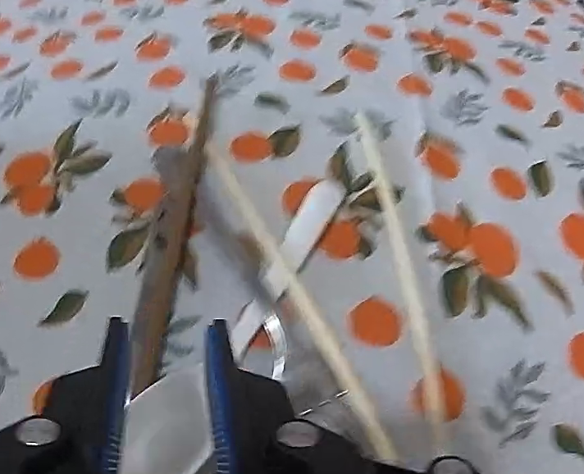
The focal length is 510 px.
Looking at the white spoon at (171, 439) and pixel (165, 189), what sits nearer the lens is the white spoon at (171, 439).
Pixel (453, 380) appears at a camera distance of 17.7 centimeters.
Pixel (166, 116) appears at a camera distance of 25.8 centimeters.
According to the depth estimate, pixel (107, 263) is 19.8 centimeters from the camera.
